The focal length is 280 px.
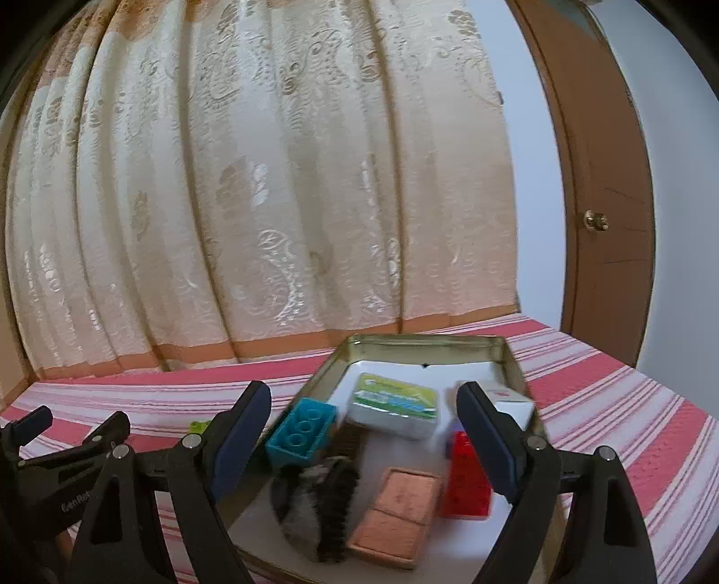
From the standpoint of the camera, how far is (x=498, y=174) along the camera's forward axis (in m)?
0.389

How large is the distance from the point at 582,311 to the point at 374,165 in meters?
0.731

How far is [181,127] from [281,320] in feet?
1.145

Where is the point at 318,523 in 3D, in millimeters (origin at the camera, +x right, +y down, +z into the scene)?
(-24, 119, 119)

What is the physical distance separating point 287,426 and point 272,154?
0.334 m

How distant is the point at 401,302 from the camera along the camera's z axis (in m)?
0.441

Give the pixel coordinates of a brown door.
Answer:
[602,202]

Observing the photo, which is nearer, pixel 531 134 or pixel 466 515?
pixel 466 515

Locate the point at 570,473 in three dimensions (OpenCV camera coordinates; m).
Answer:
(0.062, 0.049, 0.054)

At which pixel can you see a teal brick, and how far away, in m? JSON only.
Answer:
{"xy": [302, 432], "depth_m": 0.185}

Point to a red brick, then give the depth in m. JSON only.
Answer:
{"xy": [465, 483], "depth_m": 0.140}

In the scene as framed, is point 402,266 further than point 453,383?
Yes

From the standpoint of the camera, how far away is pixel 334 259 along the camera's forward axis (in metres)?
0.404

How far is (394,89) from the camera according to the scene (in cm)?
29.9

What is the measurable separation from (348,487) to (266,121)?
41.9 cm

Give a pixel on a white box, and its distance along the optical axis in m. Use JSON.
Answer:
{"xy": [512, 402], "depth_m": 0.174}

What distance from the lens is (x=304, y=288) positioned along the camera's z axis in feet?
1.300

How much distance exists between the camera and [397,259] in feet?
1.354

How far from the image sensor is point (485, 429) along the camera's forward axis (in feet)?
0.267

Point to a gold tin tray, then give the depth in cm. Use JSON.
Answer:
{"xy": [423, 344], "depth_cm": 33.3}

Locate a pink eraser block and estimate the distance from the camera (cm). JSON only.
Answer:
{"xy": [396, 512], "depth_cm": 13.6}

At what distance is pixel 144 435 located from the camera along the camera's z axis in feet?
0.732

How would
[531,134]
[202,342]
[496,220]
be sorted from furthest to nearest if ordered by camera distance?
1. [531,134]
2. [496,220]
3. [202,342]
